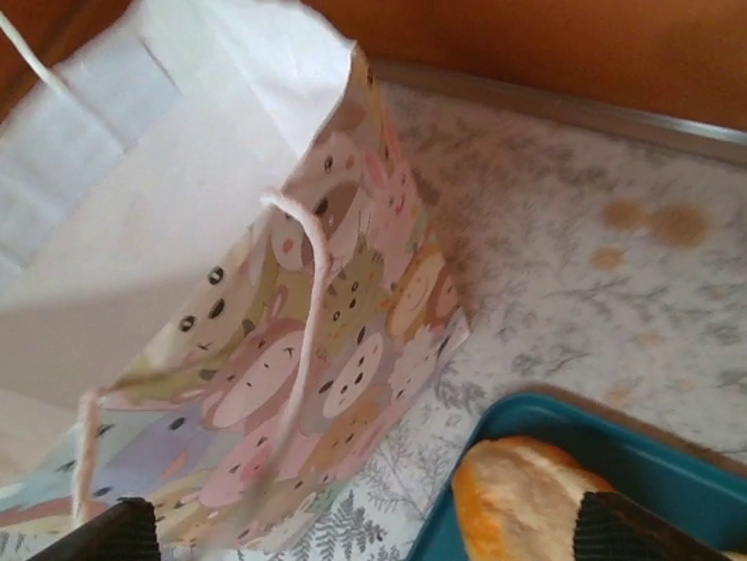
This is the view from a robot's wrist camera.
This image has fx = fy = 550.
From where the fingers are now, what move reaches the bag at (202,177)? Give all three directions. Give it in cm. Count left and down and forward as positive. (8.9, -1.4, 24.3)
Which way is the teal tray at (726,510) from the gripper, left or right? right
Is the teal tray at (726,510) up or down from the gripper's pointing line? down
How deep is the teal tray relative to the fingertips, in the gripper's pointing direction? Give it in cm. 16.9
